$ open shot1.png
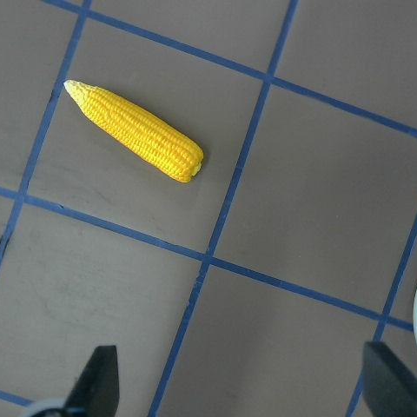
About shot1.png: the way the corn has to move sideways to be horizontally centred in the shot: right.
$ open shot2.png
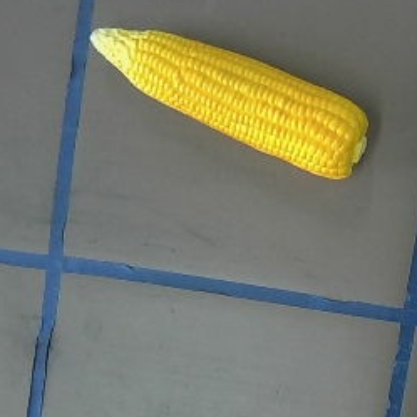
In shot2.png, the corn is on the right.
